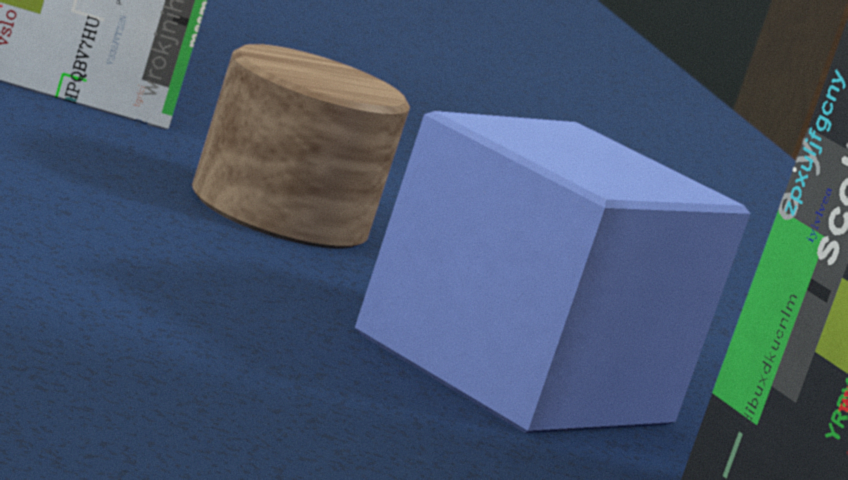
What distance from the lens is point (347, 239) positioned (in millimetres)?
634

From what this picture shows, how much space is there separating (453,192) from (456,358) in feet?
0.110

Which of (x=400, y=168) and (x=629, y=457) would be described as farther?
(x=400, y=168)

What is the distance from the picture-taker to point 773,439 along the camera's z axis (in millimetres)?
507

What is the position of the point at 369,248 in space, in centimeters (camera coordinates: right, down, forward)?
(-1.3, 0.2, 64.4)

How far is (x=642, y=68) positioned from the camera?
3.302 ft

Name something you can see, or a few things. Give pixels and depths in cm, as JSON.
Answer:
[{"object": "cylinder", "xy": [300, 146], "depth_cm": 62.1}]

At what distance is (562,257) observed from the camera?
0.540m

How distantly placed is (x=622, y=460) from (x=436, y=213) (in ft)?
0.205

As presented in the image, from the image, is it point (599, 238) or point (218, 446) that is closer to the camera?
point (218, 446)

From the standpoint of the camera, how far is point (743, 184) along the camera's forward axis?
858 millimetres

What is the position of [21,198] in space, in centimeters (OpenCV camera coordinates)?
(-8.6, -0.9, 59.3)

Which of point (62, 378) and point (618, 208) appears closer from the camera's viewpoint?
point (62, 378)

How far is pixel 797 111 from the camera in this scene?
8.814ft

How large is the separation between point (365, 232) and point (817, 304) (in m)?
0.163

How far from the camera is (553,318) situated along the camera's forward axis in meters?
0.541

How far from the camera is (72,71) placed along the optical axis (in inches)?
26.95

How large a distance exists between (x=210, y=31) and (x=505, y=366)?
30.1cm
